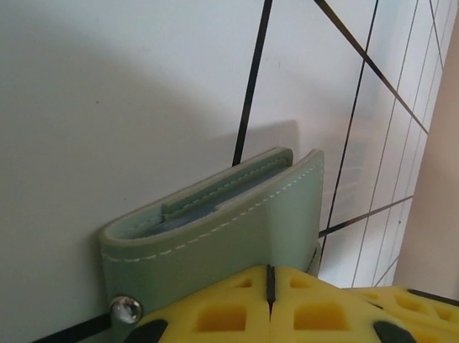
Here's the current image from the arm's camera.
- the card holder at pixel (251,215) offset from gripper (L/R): Left 5 millimeters.
